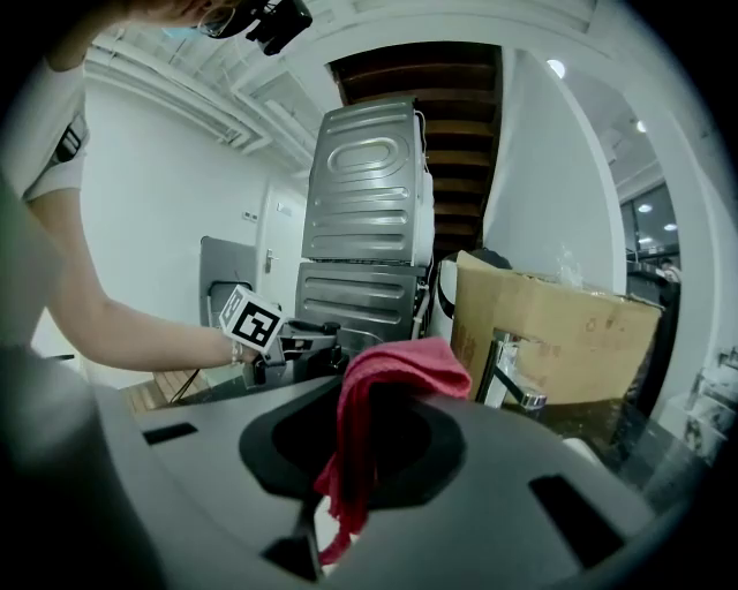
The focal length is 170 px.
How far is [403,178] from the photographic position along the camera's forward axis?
1.887ft

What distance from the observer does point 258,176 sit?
1842 mm

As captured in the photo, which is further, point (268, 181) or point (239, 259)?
point (268, 181)

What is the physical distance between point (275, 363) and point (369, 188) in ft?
2.175

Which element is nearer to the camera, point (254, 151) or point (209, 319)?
point (209, 319)

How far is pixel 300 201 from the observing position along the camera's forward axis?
2614 mm

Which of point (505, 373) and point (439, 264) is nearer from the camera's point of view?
point (505, 373)

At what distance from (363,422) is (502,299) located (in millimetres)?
390

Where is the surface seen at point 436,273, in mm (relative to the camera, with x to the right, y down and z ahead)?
(681, -173, 1456)

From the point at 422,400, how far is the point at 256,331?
0.770 ft

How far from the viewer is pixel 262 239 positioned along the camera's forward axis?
2073 mm

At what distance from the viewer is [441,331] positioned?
1.144 metres

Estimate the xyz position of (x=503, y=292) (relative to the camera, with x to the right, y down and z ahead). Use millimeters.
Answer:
(313, -2, 315)

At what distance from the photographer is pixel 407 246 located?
58.5 centimetres

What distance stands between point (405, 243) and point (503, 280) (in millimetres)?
343

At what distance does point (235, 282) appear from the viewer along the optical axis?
162.8 centimetres

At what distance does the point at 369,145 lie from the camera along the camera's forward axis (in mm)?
608

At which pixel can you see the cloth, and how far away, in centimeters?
[386, 375], 8.5 centimeters
